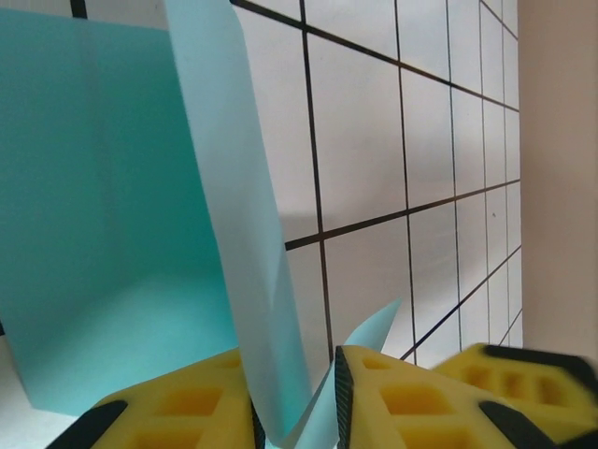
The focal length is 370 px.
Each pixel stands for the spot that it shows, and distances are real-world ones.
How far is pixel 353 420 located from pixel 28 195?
0.309ft

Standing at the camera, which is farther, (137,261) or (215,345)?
(215,345)

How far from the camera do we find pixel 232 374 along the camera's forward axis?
0.07m

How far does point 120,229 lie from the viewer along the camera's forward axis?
11.1cm

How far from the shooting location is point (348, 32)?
201 mm

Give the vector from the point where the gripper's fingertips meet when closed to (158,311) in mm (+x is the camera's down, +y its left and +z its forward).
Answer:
(-6, 47, 27)

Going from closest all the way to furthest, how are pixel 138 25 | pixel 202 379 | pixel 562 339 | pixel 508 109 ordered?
pixel 202 379 → pixel 138 25 → pixel 508 109 → pixel 562 339

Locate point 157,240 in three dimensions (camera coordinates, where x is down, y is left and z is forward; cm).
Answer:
(0.5, 4.5, 12.0)

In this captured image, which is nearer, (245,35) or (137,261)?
(137,261)

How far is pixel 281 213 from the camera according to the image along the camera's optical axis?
163mm

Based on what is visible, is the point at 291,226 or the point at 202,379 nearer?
the point at 202,379

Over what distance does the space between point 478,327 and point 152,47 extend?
0.40 metres

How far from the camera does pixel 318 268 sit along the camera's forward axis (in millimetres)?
184

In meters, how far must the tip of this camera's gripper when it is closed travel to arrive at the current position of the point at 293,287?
0.08

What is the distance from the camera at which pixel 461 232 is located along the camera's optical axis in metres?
0.35

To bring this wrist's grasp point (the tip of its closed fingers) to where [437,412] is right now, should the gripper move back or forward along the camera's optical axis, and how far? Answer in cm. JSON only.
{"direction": "back", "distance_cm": 2.7}

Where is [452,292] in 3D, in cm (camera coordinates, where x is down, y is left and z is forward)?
(5.9, -14.0, 33.3)

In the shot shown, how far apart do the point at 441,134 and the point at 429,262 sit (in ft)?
0.35

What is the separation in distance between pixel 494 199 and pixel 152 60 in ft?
1.40

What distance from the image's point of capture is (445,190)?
0.31 meters

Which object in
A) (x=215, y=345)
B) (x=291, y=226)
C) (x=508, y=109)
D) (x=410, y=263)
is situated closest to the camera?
(x=215, y=345)

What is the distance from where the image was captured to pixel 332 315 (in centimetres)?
19.4

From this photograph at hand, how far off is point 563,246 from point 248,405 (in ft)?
2.19

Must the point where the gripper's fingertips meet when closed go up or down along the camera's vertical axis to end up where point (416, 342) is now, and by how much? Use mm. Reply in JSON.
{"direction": "down", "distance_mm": 52}

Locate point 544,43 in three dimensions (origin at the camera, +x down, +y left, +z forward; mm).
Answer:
(-278, -375, 555)

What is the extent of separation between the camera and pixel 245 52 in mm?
145

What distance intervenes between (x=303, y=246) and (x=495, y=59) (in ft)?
1.33
